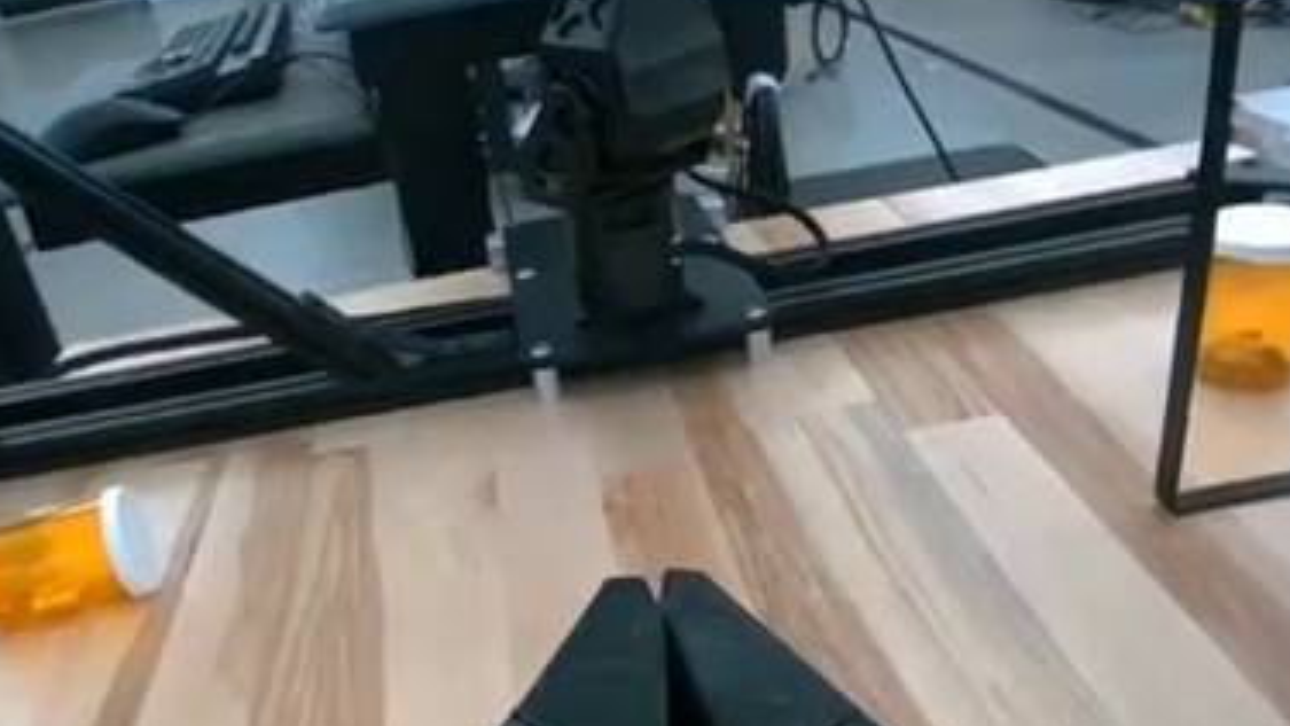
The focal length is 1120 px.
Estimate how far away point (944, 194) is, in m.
0.71
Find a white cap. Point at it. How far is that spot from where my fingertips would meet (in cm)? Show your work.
Where the fingertips would meet: pixel (642, 626), depth ~ 10.9 cm
White cap: pixel (125, 521), depth ~ 45.0 cm
Forward = object depth - fingertip depth = 45.0 - 10.9 = 34.1 cm
Right of the fingertips ~ -17.6 cm
Down from the fingertips ~ 1.6 cm
Total distance = sqrt(forward**2 + right**2 + down**2) = sqrt(34.1**2 + (-17.6)**2 + 1.6**2) = 38.4 cm
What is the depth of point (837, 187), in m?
3.12
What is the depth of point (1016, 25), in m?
4.27
